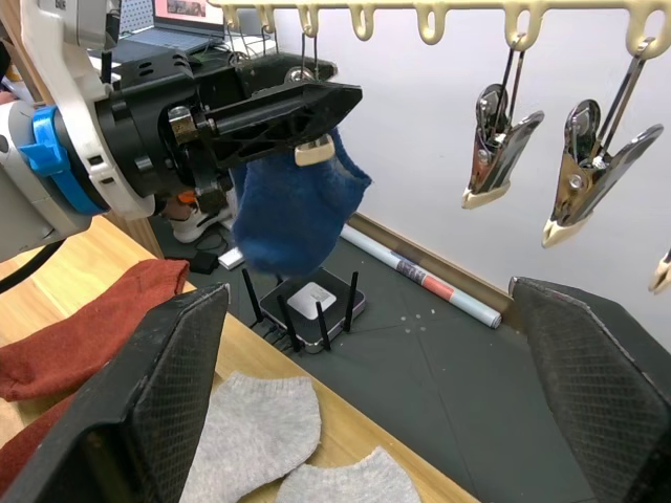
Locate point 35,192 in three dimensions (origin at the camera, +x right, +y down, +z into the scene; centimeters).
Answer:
(-12.5, -2.4, 16.9)

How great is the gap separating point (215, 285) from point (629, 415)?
86 millimetres

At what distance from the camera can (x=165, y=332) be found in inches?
2.82

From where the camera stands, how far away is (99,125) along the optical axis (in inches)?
6.58

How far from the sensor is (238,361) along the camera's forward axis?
349mm

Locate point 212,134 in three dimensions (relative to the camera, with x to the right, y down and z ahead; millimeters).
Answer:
(-54, -50, 177)

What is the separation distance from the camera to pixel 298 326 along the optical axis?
41.86 inches

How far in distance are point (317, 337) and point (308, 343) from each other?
0.082 feet

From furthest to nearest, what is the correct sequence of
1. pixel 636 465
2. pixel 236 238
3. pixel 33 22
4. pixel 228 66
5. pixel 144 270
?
pixel 144 270 > pixel 236 238 > pixel 228 66 > pixel 33 22 > pixel 636 465

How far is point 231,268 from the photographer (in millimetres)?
1265

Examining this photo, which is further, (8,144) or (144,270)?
(144,270)

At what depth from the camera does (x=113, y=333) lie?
367mm

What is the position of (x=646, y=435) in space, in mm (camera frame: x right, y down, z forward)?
(46, 28, 60)

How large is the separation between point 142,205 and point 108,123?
3.9 cm

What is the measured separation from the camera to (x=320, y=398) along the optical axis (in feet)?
1.050

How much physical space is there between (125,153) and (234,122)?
4.8 centimetres

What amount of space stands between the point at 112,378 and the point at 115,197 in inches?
5.44

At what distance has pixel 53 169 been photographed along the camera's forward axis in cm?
16.5

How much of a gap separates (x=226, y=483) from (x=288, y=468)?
0.136ft

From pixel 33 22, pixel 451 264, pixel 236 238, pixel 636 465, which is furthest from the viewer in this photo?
pixel 451 264

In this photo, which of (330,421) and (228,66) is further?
(330,421)

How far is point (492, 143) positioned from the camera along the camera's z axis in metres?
0.186

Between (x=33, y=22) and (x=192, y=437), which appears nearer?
(x=192, y=437)
